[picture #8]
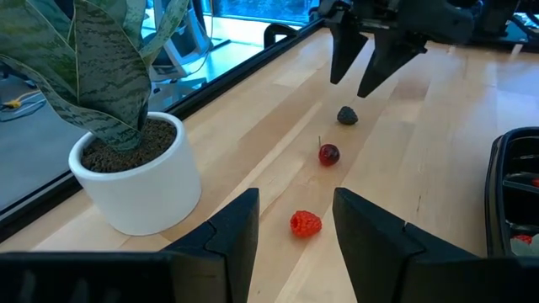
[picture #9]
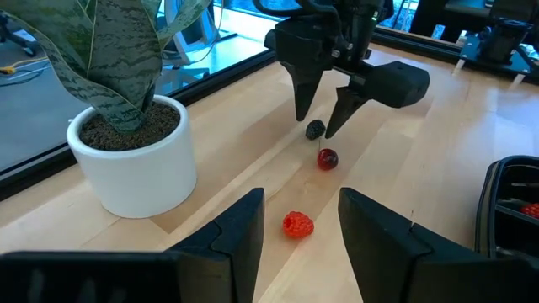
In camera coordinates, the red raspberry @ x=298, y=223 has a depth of 23.1 cm.
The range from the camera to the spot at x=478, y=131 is 39.1 cm.
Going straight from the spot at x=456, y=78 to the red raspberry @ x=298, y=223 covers 51.3 cm.
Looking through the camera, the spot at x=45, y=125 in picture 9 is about 157.7 cm away.
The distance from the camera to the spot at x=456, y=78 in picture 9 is 54.1 cm.
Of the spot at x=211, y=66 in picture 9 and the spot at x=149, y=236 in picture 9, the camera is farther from the spot at x=211, y=66 in picture 9.
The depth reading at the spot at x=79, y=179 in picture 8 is 20.8 cm.
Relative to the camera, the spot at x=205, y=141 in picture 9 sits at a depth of 32.6 cm.
